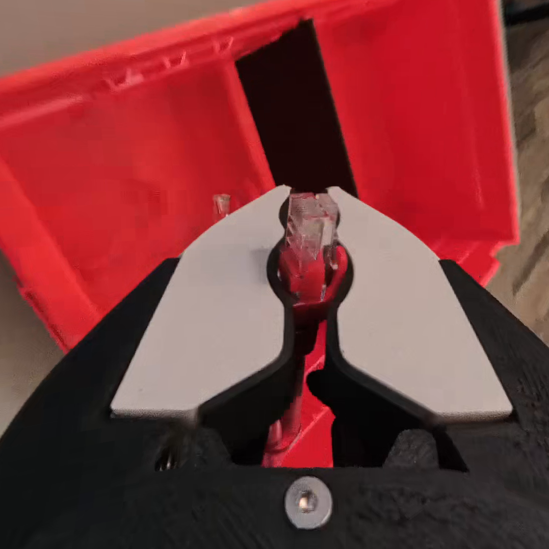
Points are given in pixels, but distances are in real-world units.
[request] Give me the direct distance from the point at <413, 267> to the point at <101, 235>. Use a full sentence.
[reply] The distance separating the point at <413, 267> and the point at <101, 235> is roughly 18.2 centimetres.
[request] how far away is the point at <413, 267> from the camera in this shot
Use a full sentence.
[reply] The depth of the point at <413, 267> is 9.1 centimetres.
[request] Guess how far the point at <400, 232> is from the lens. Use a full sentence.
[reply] The point at <400, 232> sits 10.2 centimetres from the camera.
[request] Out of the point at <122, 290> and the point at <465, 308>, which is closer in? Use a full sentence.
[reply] Between the point at <465, 308> and the point at <122, 290>, the nearer to the camera turns out to be the point at <465, 308>.
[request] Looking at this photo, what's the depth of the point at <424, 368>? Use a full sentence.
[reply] The camera is separated from the point at <424, 368> by 7.1 centimetres.
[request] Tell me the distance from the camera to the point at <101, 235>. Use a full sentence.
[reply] The z-distance from the camera to the point at <101, 235> is 22.5 centimetres.
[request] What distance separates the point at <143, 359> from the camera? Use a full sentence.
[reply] The range from the camera to the point at <143, 359> is 7.7 centimetres.
